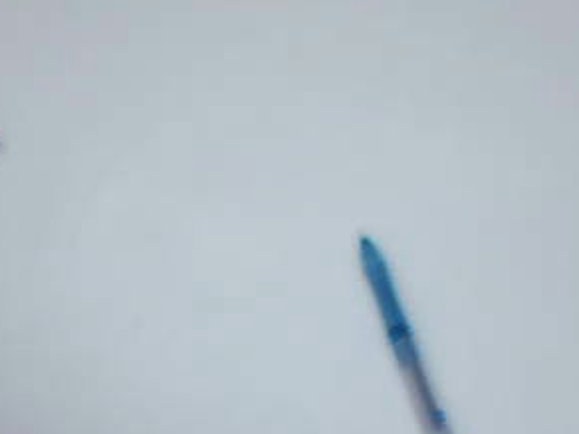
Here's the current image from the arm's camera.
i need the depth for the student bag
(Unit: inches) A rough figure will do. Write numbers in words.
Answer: can't see any student bag
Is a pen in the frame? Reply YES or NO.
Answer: YES
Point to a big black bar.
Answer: no big black bar visible
